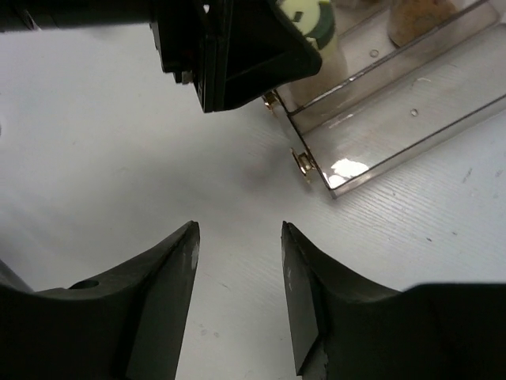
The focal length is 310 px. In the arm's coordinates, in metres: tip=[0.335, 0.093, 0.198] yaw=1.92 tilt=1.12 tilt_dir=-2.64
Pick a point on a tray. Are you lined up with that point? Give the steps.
Tray: pixel (424, 91)
Where the gripper would land if lowered straight down: (300, 245)
Offset right in the image ≈ 0.130 m
Offset up in the image ≈ 0.150 m
Image right, in the arm's axes = (cos(yaw), sin(yaw)) = (cos(1.92), sin(1.92)) = (-0.342, 0.940)
Image up, in the arm's axes = (-sin(yaw), cos(yaw)) = (-0.940, -0.342)
Move = offset right × image right + offset up × image up = 0.130 × (-0.342, 0.940) + 0.150 × (-0.940, -0.342) = (-0.185, 0.071) m
Goal = tip + move = (0.335, 0.093) + (-0.185, 0.071) = (0.150, 0.164) m
Distance to move = √((-0.185)² + 0.071²) = 0.198 m
Lined up (within 0.02 m)? 0.198 ≥ 0.02, so no
